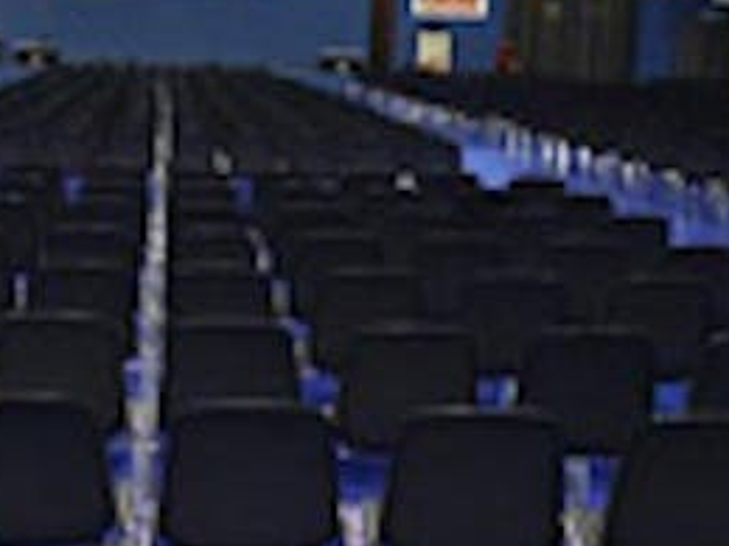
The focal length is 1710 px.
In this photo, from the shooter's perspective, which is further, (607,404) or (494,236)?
(494,236)

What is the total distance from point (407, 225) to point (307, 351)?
6.08 ft

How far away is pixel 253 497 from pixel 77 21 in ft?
90.3

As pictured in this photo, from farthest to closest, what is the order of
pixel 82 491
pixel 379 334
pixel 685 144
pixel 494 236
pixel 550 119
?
pixel 550 119 > pixel 685 144 > pixel 494 236 > pixel 379 334 > pixel 82 491

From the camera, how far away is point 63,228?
6.93m

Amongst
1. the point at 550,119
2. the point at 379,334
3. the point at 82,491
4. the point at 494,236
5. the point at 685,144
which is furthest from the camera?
the point at 550,119

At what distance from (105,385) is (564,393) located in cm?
131

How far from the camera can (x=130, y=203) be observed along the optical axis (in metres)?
8.01

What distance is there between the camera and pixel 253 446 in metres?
3.88

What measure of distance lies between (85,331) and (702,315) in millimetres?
2385

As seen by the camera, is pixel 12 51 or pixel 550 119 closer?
pixel 550 119

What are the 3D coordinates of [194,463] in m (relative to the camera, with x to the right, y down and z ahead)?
(-0.39, 0.44, 3.89)

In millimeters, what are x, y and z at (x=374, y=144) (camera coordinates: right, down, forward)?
(72, -990, 13179)

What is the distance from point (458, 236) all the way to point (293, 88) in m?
14.3

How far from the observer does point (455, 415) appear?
152 inches

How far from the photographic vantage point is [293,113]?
15.8 m

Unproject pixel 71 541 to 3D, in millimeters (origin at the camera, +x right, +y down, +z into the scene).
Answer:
(-676, 624, 3914)

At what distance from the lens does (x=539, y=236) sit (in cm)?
765

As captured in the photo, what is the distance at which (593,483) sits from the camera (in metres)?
6.06

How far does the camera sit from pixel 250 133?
1397 centimetres

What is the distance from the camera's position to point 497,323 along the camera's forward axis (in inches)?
238

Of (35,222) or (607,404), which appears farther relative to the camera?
(35,222)

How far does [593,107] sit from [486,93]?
3.42 meters
